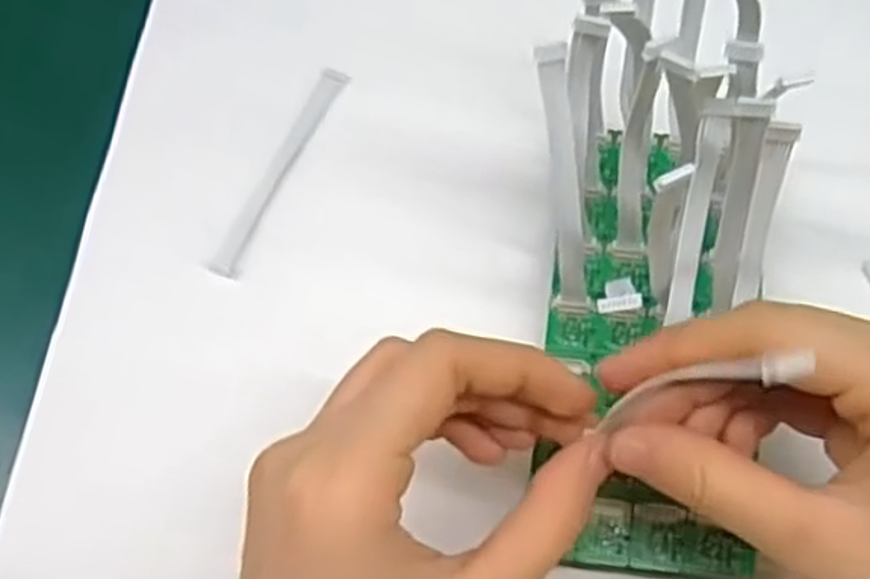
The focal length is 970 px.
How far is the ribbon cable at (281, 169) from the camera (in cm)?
35.7
